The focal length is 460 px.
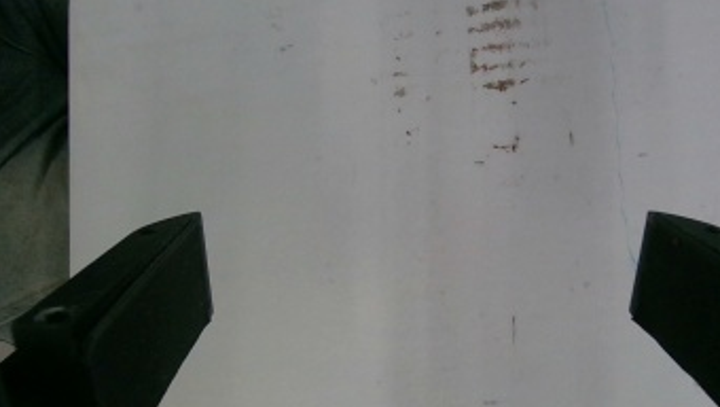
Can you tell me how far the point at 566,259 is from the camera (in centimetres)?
24.0

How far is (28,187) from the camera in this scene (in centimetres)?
36.9

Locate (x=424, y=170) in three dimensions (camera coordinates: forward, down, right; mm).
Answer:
(247, -18, 35)

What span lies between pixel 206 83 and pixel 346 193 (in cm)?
9.8

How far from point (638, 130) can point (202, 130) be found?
0.776ft

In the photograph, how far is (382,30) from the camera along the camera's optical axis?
0.826 feet

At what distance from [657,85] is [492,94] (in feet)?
0.29

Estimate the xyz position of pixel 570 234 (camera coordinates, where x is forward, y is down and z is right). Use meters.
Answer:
(0.240, 0.016, 0.112)

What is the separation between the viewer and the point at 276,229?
9.82 inches

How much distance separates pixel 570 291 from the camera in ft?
0.78

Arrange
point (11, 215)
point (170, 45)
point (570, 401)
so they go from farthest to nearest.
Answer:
point (11, 215) > point (170, 45) > point (570, 401)

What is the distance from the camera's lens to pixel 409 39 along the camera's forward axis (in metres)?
0.25

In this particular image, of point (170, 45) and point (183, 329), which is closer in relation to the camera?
point (183, 329)

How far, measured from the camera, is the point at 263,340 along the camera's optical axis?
0.808ft

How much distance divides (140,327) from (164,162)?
7.83 inches

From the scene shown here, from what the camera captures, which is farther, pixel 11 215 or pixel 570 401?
pixel 11 215

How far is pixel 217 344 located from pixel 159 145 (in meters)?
0.11

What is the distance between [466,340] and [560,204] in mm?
88

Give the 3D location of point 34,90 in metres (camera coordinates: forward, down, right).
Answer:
(0.403, -0.097, -0.278)

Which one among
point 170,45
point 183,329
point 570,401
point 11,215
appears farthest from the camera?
point 11,215

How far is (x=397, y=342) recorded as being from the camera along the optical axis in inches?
9.55

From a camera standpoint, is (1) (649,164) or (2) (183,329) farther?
(1) (649,164)

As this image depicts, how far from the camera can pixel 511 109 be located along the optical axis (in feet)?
0.81
